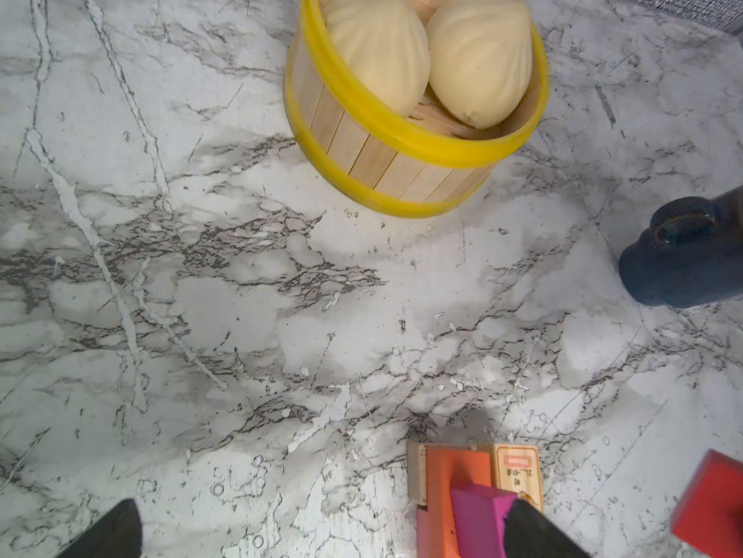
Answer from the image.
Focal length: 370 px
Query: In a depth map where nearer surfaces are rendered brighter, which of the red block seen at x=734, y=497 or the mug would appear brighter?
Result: the red block
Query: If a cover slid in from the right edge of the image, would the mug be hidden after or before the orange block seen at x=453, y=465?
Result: before
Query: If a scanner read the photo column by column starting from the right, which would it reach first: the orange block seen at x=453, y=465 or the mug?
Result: the mug
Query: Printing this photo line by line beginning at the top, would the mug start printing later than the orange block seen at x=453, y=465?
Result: no
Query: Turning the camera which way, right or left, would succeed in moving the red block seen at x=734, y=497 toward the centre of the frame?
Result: right
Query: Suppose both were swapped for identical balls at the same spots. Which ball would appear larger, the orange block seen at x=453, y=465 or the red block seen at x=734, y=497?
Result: the red block
